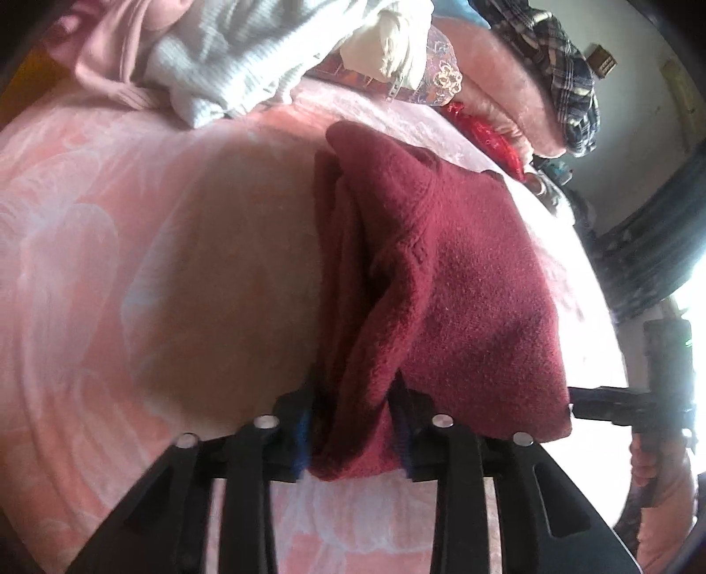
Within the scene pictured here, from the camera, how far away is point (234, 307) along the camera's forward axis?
14.2 centimetres

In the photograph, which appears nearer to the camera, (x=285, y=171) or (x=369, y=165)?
(x=369, y=165)

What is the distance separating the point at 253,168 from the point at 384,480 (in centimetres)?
24.9

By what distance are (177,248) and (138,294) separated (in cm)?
3.9

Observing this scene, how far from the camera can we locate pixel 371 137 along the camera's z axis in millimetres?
150

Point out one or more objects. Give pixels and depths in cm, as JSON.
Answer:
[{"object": "bed", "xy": [133, 221], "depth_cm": 13.3}, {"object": "maroon garment", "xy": [459, 283], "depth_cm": 14.8}]

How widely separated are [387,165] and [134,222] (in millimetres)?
168

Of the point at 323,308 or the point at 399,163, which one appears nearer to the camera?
the point at 399,163

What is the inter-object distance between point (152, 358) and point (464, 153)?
0.593 metres

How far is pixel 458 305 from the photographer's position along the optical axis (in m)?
0.144

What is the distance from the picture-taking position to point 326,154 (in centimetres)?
24.1

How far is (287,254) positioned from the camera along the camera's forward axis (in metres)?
0.174

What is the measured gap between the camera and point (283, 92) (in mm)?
245

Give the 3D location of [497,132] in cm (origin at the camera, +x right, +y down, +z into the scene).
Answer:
(43.2, -49.6, 60.2)

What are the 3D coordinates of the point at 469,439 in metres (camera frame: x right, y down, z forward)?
(0.034, 0.040, 0.065)

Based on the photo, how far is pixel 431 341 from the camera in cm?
13.7

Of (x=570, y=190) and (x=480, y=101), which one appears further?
(x=570, y=190)

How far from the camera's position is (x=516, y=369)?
140 millimetres
